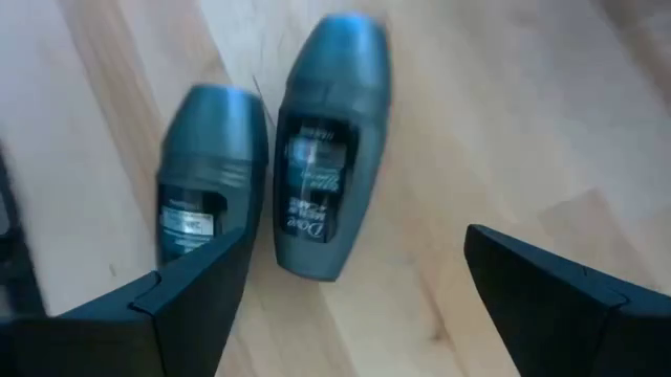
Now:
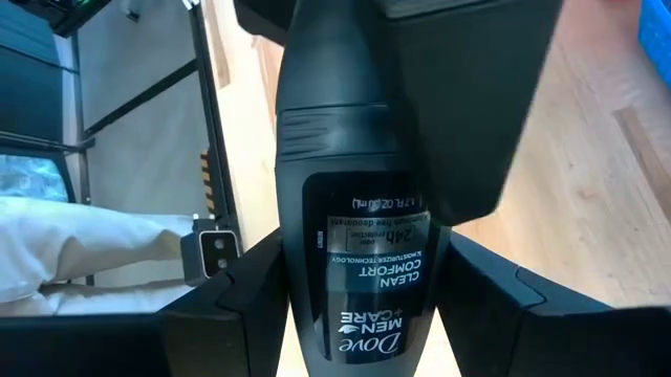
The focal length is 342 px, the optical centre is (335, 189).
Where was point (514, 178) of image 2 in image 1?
[428, 12]
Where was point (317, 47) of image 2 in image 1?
moved
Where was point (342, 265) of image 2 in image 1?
moved
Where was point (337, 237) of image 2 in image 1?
moved
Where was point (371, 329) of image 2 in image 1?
moved
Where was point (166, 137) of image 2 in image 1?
out of view
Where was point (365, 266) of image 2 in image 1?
moved
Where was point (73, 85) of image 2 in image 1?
out of view
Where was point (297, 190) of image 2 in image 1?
moved
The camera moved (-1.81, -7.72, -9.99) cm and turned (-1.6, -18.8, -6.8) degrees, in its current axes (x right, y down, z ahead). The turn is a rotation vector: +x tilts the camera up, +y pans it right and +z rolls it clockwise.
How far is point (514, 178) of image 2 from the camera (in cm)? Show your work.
Match in image 1: (428, 12)
Lens distortion: small
Without the rotation = (428, 12) rotated by (1.6, 18.8, 6.8) degrees = (596, -11)
Disparity in y = -11 - 178 = -189 px
Pixels from centre = -11 - 189 = -200 px
Depth = (focal length * move down - pixels from centre * move ahead) / disparity = (342 * (-7.72) - (-200) * (-9.99)) / (-189) = (-2640.24 - 1998) / (-189) = -4638.24 / (-189) = 24.5 cm
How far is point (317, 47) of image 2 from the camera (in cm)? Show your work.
Match in image 1: it moved, so can't triangulate
Depth: about 6.7 cm
